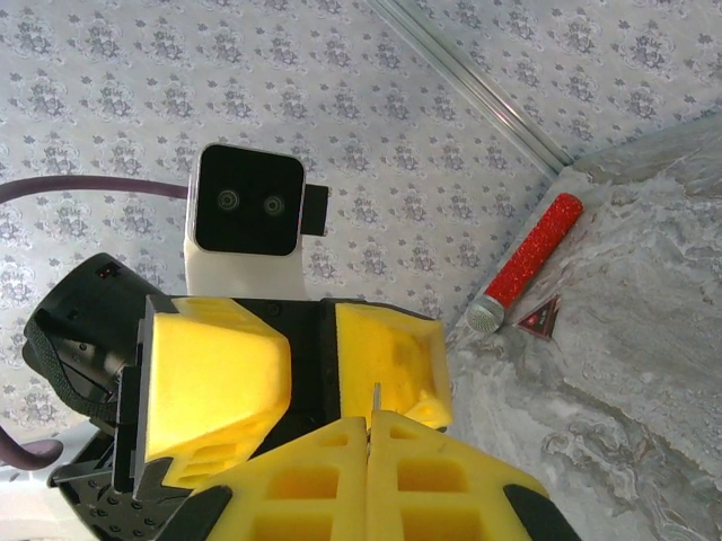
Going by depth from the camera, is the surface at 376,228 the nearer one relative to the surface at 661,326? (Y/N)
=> N.
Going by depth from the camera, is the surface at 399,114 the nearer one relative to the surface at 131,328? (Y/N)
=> N.
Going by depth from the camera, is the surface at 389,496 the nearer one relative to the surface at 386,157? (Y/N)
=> Y.
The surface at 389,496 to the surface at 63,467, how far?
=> Roughly 28.0 centimetres.
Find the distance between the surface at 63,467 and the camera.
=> Roughly 25.8 centimetres.
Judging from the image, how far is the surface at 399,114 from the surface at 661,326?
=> Roughly 51.9 centimetres.
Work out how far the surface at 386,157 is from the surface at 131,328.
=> Roughly 59.1 centimetres.
